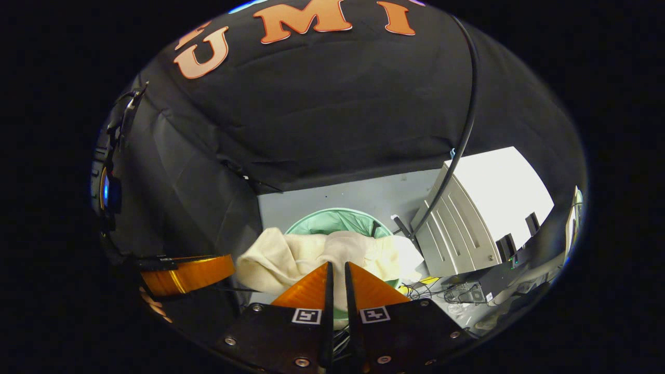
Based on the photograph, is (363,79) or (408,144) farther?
(408,144)

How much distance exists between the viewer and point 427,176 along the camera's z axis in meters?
1.046

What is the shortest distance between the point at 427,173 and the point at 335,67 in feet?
3.193

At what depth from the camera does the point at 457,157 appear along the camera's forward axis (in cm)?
31.7

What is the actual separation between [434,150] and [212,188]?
1.465 m

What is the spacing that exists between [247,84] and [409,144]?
94.3 centimetres

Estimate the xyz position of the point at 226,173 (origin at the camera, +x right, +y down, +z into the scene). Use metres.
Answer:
(-0.625, -0.119, 0.821)

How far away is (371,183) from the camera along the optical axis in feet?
3.651

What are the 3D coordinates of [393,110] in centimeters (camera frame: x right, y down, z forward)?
(30.1, -46.0, 70.3)

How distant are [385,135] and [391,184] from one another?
15.51 inches

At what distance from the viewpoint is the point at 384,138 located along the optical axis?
85.8 cm

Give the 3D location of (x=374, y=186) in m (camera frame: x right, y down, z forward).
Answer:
(0.274, -0.034, 1.092)

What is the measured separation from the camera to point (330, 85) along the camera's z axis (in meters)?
0.585

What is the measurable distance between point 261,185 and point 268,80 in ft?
2.380

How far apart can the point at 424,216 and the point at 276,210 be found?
941 millimetres

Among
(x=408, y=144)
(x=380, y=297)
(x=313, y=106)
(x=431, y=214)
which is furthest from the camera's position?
(x=408, y=144)

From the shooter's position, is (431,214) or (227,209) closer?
(431,214)

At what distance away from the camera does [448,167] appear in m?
0.403

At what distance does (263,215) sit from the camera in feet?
3.662

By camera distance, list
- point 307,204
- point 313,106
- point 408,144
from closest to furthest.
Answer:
point 313,106 → point 408,144 → point 307,204

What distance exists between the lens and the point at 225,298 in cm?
53.1

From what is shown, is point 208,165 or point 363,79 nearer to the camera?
point 363,79

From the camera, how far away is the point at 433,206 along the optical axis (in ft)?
1.689
